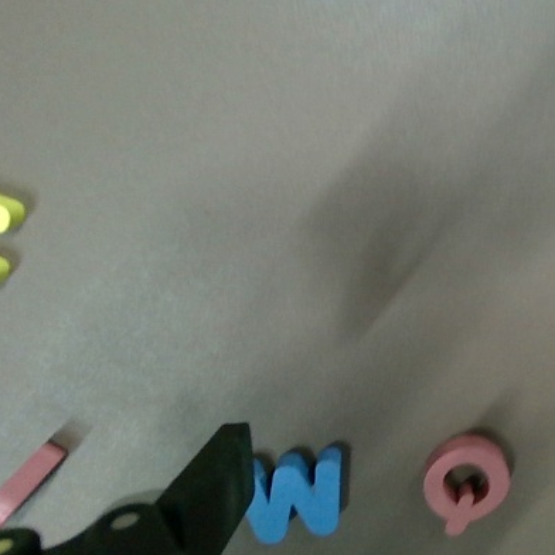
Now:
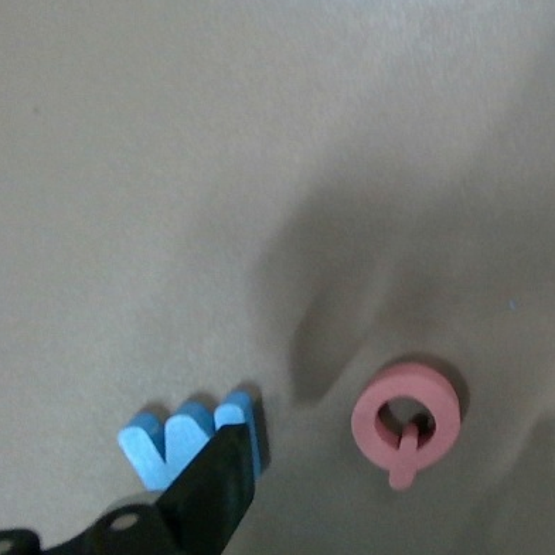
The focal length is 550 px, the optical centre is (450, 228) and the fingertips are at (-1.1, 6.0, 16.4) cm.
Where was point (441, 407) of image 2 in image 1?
[495, 473]
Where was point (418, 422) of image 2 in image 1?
[472, 481]
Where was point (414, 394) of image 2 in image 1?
[471, 461]
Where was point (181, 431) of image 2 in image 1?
[287, 480]
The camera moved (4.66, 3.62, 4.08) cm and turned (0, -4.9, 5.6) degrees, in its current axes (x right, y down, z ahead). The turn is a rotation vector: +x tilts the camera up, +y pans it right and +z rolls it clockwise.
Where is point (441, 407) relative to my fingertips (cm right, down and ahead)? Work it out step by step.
Match in image 1: (495, 473)
Lens distortion: small
Without the rotation = (495, 473) rotated by (0, 4.9, -5.6) degrees = (567, 468)
Disparity in x = 567 - 441 = 126 px
Pixels from centre = 567 - 450 = 117 px
Depth = (focal length * move right - pixels from centre * move ahead) / disparity = (550 * 4.66 - 117 * 4.08) / 126 = (2563 - 477.36) / 126 = 2085.64 / 126 = 16.6 cm
Right of the camera = (x - centre x) * depth / focal length = (441 - 450) * 16.6 / 550 = -0.3 cm
Down from the camera = (y - centre y) * depth / focal length = (407 - 228) * 16.6 / 550 = 5.4 cm
Offset = (right, down, depth) - fingertips = (-0.3, 5.4, 16.6) - (-1.1, 6.0, 16.4) = (0.8, -0.6, 0.2) cm
Is that point where the fingertips would close? yes
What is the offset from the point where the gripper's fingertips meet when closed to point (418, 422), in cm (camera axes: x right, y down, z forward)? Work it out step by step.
Match in image 1: (472, 481)
Lens distortion: small
Without the rotation = (472, 481) rotated by (0, 4.9, -5.6) degrees = (544, 478)
Disparity in x = 544 - 418 = 126 px
Pixels from centre = 544 - 450 = 94 px
Depth = (focal length * move right - pixels from centre * move ahead) / disparity = (550 * 4.66 - 94 * 4.08) / 126 = (2563 - 383.52) / 126 = 2179.48 / 126 = 17.3 cm
Right of the camera = (x - centre x) * depth / focal length = (418 - 450) * 17.3 / 550 = -1.0 cm
Down from the camera = (y - centre y) * depth / focal length = (422 - 228) * 17.3 / 550 = 6.1 cm
Offset = (right, down, depth) - fingertips = (-1.0, 6.1, 17.3) - (-1.1, 6.0, 16.4) = (0.1, 0.1, 0.9) cm
Is that point where the fingertips would close? maybe
